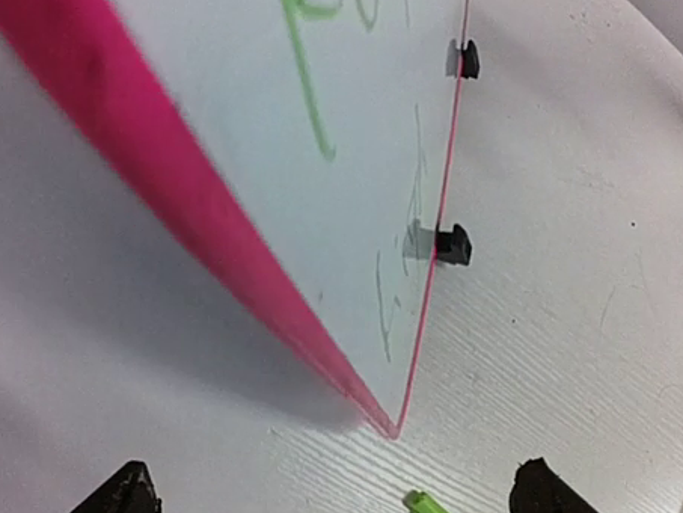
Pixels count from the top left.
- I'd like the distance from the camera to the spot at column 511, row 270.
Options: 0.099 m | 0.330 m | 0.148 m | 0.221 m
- 0.330 m
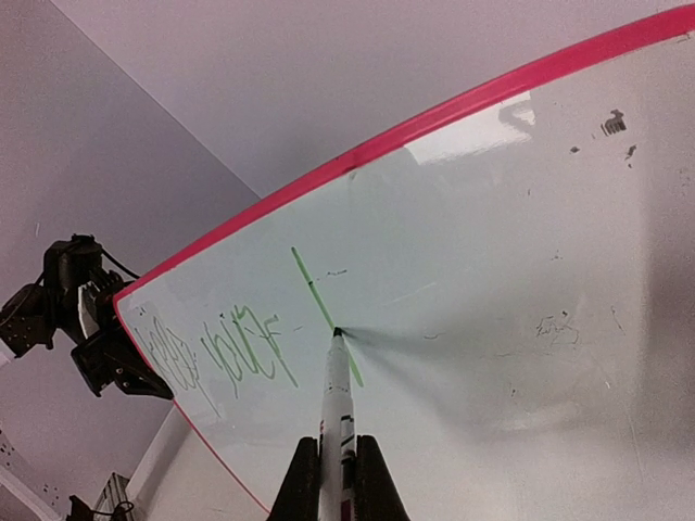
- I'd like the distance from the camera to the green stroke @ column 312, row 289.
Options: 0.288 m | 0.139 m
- 0.139 m
